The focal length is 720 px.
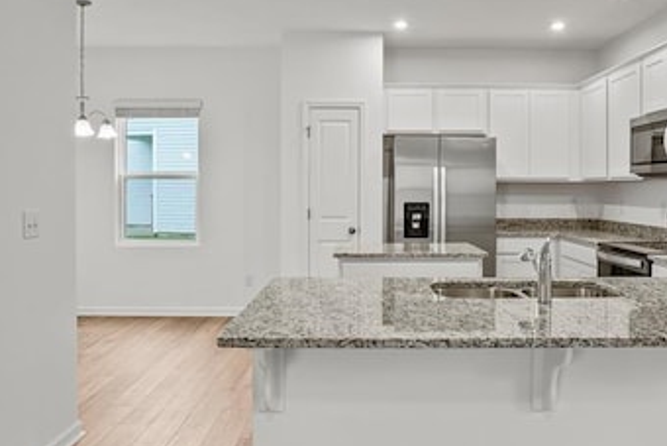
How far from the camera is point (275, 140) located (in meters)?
7.08

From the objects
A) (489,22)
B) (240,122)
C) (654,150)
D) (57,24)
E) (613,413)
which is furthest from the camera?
(240,122)

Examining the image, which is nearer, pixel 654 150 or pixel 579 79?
pixel 654 150

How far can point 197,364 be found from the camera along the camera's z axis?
5272 mm

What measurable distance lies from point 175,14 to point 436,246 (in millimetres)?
2854

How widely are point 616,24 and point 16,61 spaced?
4.54 meters

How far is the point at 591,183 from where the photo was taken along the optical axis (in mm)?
6799

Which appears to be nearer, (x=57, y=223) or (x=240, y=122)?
(x=57, y=223)

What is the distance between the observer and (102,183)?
732 centimetres

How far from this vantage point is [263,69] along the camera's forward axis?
7055 mm

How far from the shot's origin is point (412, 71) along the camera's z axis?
262 inches

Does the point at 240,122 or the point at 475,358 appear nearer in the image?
the point at 475,358

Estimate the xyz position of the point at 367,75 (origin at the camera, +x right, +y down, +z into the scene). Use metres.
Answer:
(0.30, -1.27, 6.17)

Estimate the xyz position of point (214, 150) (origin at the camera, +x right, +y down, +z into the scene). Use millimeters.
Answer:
(-1161, -719, 7165)

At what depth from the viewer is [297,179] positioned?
624cm

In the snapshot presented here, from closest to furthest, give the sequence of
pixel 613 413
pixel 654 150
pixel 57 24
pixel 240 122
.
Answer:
pixel 613 413
pixel 57 24
pixel 654 150
pixel 240 122

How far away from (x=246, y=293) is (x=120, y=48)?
2.69 m

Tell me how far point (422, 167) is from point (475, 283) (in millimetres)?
3351

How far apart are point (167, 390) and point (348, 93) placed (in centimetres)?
290

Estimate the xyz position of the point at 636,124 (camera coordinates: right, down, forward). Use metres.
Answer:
(2.13, -0.69, 4.95)

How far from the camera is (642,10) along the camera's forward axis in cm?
523

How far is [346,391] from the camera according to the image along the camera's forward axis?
223 centimetres

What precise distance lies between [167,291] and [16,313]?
4.20m
